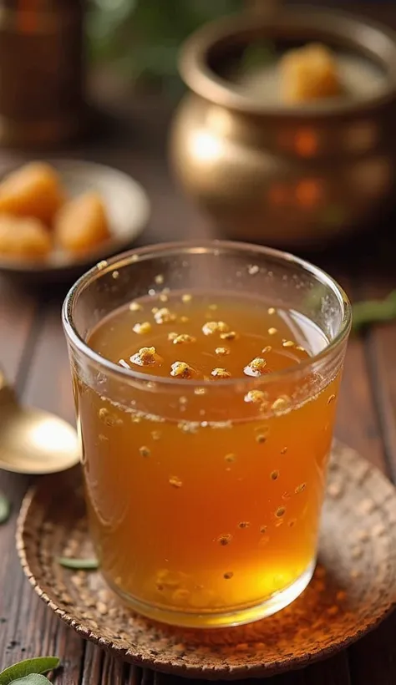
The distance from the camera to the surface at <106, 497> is 45 cm.
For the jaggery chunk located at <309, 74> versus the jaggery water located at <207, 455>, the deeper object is the jaggery chunk.
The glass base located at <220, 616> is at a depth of 45 cm.
